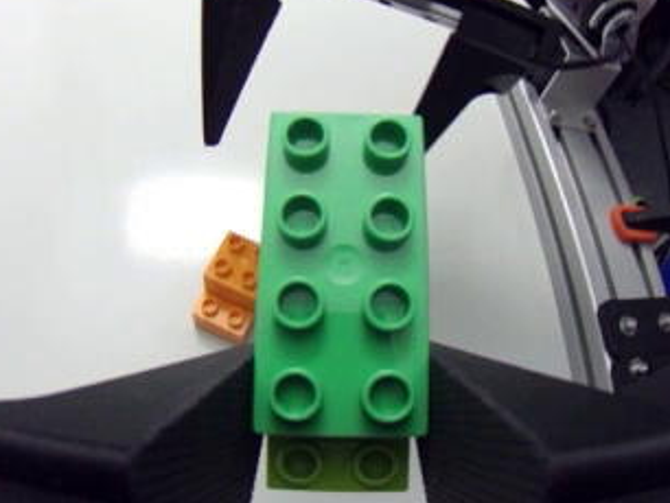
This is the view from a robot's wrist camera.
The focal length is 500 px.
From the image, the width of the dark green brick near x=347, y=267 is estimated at 3.2 cm.
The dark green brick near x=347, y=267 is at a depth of 9.4 cm.
